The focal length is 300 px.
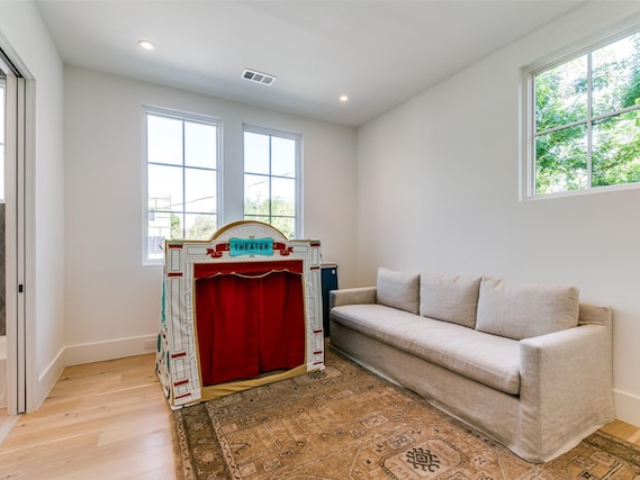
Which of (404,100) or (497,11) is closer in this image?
(497,11)

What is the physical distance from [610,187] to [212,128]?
366cm

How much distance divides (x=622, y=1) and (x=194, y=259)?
10.9 feet

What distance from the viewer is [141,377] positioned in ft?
8.36

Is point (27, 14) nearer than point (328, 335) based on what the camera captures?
Yes

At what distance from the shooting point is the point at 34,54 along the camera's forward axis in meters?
2.06

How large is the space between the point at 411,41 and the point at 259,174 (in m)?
2.13

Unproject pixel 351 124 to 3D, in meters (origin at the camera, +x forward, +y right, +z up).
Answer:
(4.29, 0.44, 1.66)

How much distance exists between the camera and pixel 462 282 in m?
2.62

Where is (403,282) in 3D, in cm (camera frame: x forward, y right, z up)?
(308, 84, -44)

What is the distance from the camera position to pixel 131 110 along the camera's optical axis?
3.02m

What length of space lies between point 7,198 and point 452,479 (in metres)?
3.13

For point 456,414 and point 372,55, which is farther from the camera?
point 372,55

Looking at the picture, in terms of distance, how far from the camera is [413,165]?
350 cm

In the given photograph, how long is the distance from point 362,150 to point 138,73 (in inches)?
110

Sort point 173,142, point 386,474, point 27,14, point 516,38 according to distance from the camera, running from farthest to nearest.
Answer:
point 173,142 → point 516,38 → point 27,14 → point 386,474

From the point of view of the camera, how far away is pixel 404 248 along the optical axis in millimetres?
3608

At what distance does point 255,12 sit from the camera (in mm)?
2179

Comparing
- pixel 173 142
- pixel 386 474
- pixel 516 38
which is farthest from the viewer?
pixel 173 142

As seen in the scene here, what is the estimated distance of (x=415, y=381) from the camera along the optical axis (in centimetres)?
226

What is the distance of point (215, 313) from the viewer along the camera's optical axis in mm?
2308

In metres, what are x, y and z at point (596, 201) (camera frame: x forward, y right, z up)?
(2.07, 1.87, 0.26)

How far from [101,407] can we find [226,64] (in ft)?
9.81
